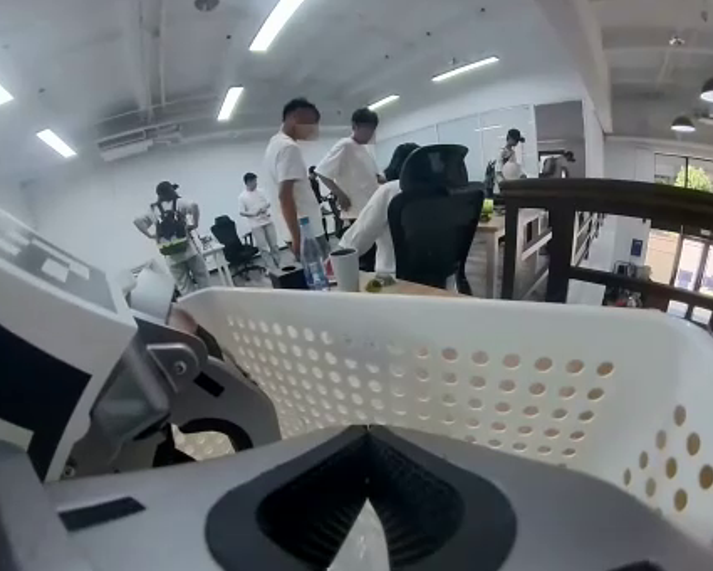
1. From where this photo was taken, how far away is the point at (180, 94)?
It's 3.430 m away.
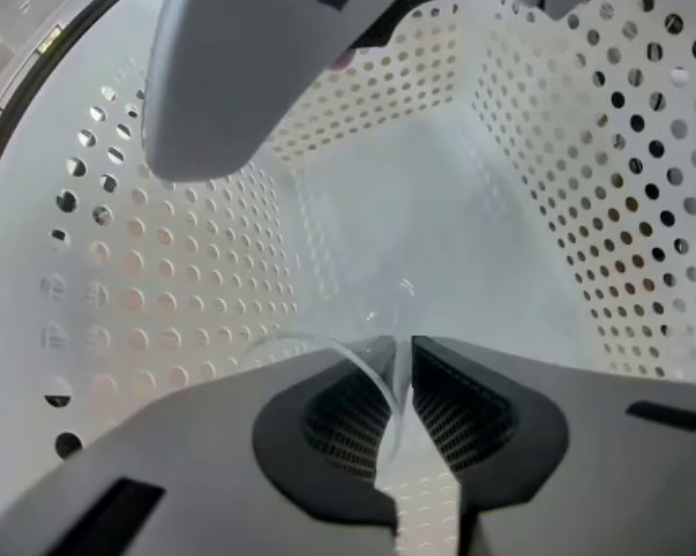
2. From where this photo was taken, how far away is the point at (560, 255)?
It's 0.171 m away.
